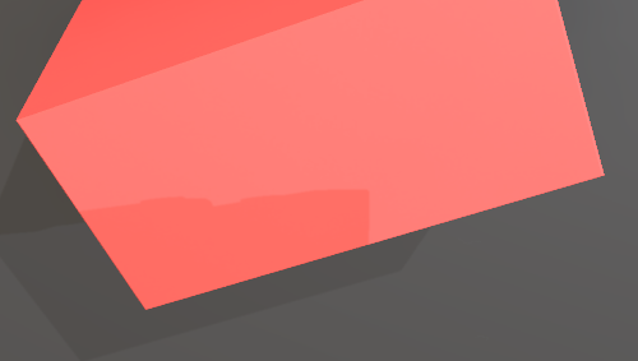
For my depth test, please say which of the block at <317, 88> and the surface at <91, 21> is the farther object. The surface at <91, 21>.
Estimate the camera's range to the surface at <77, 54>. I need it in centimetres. 16.2 cm.
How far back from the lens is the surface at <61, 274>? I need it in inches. 9.0 in.
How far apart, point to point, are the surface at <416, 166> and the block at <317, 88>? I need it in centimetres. 2.2 cm.
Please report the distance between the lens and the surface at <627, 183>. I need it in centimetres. 21.1 cm.
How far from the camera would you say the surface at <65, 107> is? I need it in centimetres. 14.7 cm.
